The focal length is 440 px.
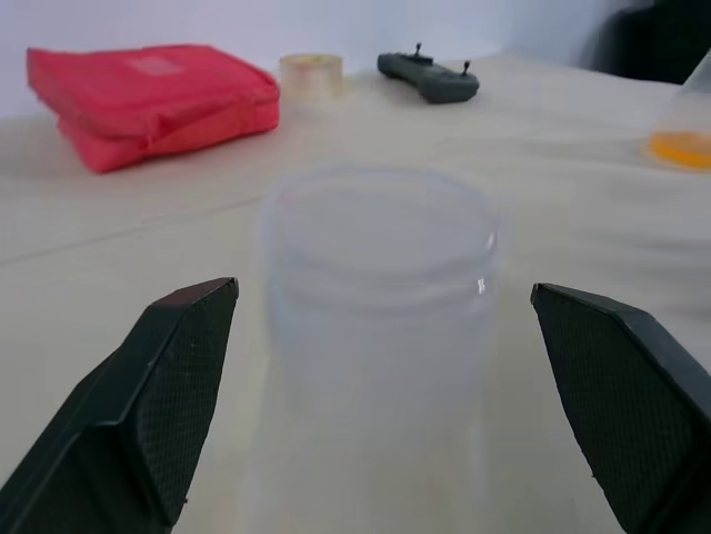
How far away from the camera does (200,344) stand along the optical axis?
0.076 meters

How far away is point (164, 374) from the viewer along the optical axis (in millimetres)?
63

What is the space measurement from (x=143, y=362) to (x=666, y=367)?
75 millimetres

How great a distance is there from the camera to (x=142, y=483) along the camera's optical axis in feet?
0.196

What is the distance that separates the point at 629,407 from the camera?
67 mm

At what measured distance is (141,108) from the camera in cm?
39.8

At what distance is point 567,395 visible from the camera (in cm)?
8.6

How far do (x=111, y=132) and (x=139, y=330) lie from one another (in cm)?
40.1

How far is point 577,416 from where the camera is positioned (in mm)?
82

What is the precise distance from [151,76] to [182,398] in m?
0.479

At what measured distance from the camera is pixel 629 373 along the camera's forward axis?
0.067 meters

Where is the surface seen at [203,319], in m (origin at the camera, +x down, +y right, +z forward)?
(0.009, -0.028, 0.078)

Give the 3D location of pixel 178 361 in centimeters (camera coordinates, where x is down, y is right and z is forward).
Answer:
(1.4, -2.8, 6.7)

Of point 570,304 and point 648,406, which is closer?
point 648,406

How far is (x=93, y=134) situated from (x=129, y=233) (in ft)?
0.472

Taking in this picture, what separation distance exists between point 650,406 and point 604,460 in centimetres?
1.5

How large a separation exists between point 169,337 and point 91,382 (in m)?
0.012

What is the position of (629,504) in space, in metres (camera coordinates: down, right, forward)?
(0.036, 0.042, 0.066)

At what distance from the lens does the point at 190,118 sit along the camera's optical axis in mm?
427

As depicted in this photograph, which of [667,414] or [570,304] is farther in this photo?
[570,304]
